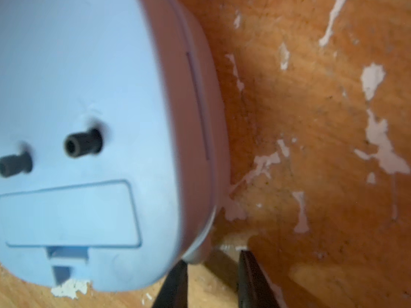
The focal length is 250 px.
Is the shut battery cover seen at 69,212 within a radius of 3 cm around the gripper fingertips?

no

